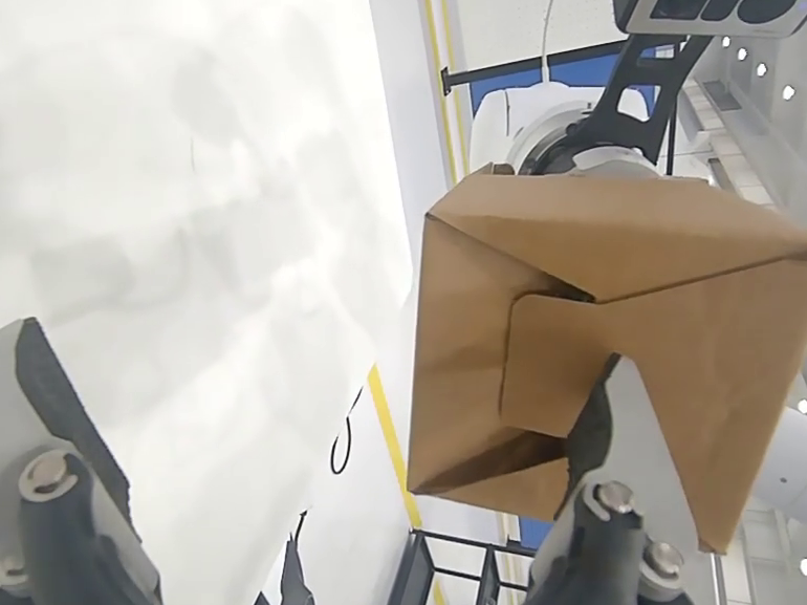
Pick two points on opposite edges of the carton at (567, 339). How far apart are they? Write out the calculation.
Actual span: about 8.9 cm
Edge pixels: (418, 311), (792, 382)
Span in the image = sqrt((792 - 418)^2 + (382 - 311)^2) = 381 px
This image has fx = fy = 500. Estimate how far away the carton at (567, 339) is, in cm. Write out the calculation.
Depth = focal length * actual span / span in the image = 500 * 8.9 / 381 = 11.7 cm
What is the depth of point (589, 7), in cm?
230.5
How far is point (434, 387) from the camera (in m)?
0.14
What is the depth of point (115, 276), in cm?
25.0
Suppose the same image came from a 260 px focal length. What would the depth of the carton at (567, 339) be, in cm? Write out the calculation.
Depth = focal length * actual span / span in the image = 260 * 8.9 / 381 = 6.1 cm
